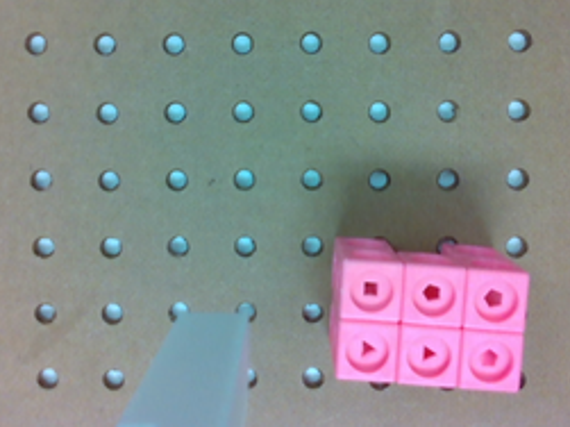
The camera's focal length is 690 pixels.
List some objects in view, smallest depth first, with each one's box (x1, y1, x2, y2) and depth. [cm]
1. pink plastic block: [334, 238, 404, 323], 22.2 cm
2. pink plastic block: [443, 245, 529, 332], 22.2 cm
3. pink plastic block: [397, 325, 461, 388], 22.4 cm
4. pink plastic block: [329, 320, 400, 384], 22.4 cm
5. pink plastic block: [397, 252, 466, 327], 22.6 cm
6. pink plastic block: [459, 329, 525, 393], 22.6 cm

